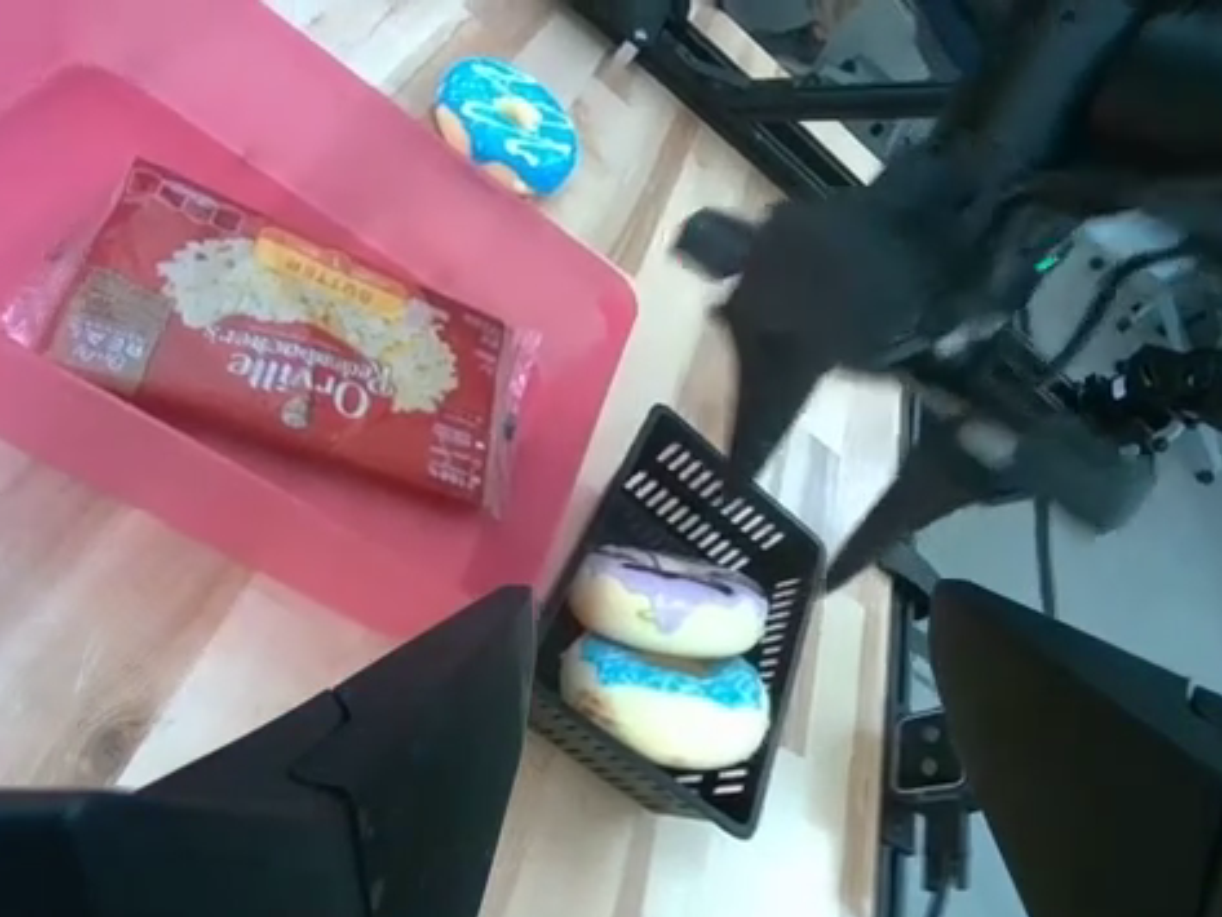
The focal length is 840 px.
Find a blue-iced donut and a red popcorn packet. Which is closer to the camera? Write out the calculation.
Blue-iced donut: at (502, 117), depth ≈ 45.3 cm
Red popcorn packet: at (228, 321), depth ≈ 31.2 cm
Comparison: 31.2 < 45.3
Answer: red popcorn packet
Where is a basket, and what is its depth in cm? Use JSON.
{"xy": [675, 507], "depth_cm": 40.5}
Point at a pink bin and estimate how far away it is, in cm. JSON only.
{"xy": [9, 94], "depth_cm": 31.1}
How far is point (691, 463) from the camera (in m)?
0.392
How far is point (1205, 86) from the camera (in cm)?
19.9
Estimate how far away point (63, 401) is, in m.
0.234
